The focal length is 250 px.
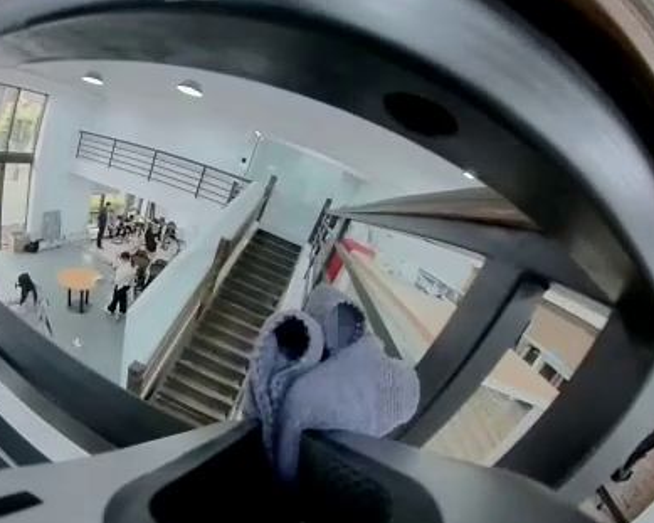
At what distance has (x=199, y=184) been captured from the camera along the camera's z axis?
6069 millimetres

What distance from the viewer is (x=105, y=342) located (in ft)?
12.308

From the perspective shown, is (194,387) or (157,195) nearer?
(194,387)

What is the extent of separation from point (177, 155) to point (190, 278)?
174.30 inches

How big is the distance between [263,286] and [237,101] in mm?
4625

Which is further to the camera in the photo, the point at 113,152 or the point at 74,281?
the point at 113,152

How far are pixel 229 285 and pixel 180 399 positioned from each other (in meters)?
2.427

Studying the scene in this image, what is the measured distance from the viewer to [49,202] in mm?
5008

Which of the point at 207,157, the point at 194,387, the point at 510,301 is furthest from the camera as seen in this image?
the point at 207,157

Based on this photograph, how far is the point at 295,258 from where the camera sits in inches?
235.21

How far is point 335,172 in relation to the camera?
7831mm

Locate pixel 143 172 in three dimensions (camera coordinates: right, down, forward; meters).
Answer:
(-4.937, -2.688, 5.854)

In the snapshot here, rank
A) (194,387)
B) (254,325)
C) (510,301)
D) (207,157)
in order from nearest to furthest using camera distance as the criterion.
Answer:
(510,301) < (194,387) < (254,325) < (207,157)

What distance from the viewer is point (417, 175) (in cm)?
610.1

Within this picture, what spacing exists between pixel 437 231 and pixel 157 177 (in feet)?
25.076

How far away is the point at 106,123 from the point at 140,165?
2052mm

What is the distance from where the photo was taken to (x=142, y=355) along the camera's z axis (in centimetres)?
251.7

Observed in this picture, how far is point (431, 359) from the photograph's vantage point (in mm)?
288

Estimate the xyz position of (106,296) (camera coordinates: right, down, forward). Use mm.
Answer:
(-5443, 729, 4818)

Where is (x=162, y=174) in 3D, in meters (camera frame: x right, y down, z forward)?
(-4.351, -2.554, 5.944)

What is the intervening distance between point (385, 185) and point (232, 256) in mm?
3959

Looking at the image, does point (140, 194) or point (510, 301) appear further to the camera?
point (140, 194)

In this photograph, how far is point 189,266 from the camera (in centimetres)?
320.8
